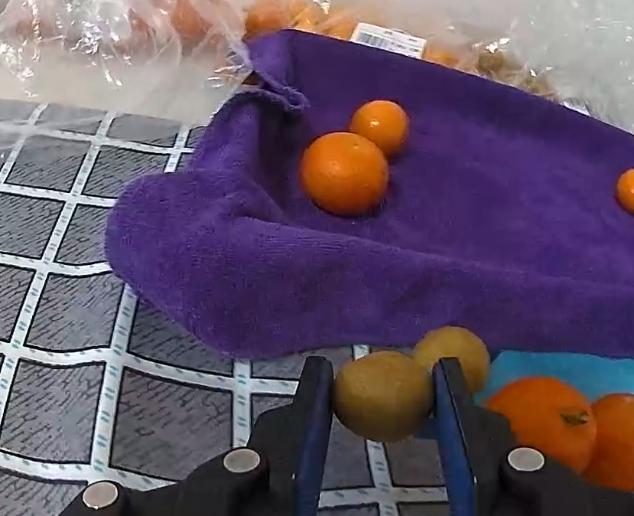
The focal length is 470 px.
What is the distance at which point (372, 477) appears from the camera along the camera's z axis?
0.133 meters

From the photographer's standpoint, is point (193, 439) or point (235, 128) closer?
point (193, 439)

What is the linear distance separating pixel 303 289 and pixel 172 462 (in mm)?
67

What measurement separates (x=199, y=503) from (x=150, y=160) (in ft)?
0.590

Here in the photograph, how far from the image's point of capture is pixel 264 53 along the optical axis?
25.4cm

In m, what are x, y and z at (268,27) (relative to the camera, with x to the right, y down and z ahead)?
(-0.044, -0.185, 0.349)

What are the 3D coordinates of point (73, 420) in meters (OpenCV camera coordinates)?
(-0.076, 0.049, 0.124)

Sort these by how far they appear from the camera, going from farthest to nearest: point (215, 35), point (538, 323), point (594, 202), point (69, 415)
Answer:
point (594, 202) > point (215, 35) > point (538, 323) > point (69, 415)

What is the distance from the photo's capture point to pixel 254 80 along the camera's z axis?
0.231m

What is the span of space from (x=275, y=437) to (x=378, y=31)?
1.100 ft

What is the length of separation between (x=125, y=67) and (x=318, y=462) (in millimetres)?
240

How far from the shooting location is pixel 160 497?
74mm

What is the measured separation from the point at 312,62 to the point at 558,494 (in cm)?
28.2

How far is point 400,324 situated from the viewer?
162mm

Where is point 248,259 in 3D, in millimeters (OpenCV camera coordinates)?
(-20, 0, 137)

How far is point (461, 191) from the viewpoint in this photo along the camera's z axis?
0.249 meters

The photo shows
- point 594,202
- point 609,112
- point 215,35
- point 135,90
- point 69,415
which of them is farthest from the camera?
point 609,112

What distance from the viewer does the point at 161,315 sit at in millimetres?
158

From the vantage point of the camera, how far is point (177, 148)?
0.728ft

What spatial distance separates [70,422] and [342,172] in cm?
14.1

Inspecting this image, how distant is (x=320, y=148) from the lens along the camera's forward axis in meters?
0.201

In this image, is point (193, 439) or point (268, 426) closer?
point (268, 426)

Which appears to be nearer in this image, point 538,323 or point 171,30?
point 538,323
